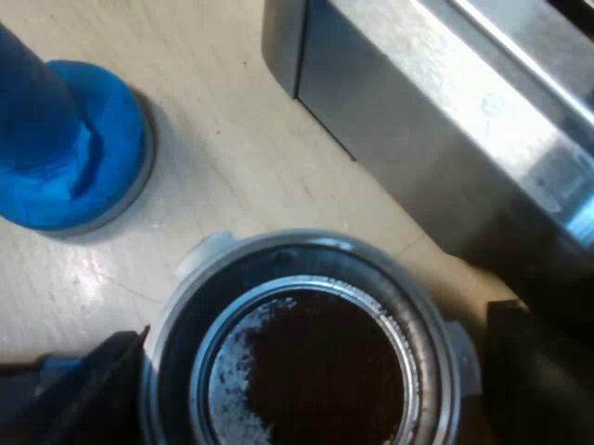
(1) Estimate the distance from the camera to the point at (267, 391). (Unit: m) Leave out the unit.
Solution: 0.123
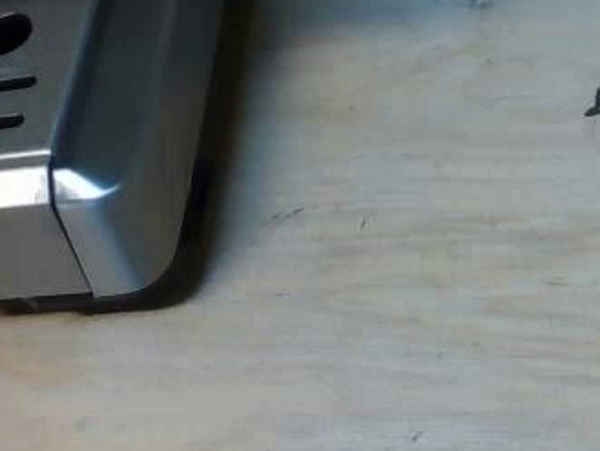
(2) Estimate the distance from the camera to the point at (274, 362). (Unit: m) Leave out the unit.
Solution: 0.339
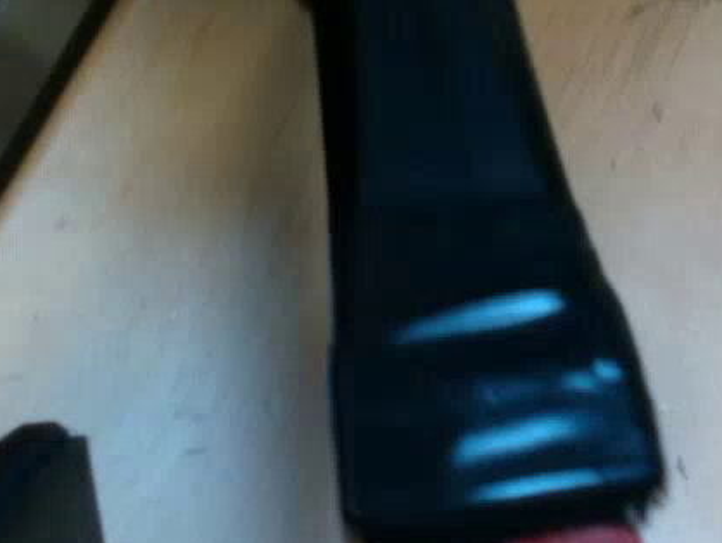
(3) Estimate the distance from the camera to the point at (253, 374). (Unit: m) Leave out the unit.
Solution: 0.270
